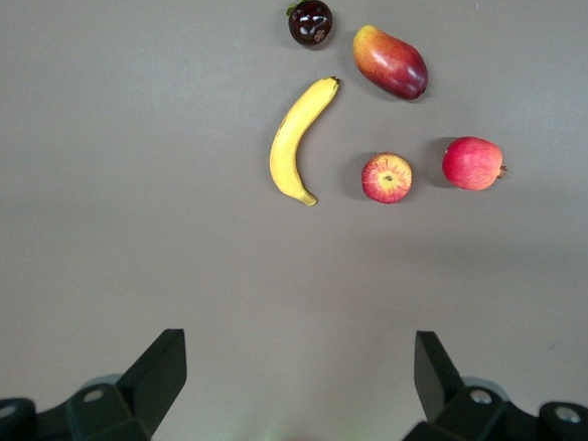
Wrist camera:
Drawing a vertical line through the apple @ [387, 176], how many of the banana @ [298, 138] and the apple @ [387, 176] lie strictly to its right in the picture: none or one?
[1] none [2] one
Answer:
[1] none
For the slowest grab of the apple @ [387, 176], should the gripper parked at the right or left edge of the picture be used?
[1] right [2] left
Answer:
[2] left
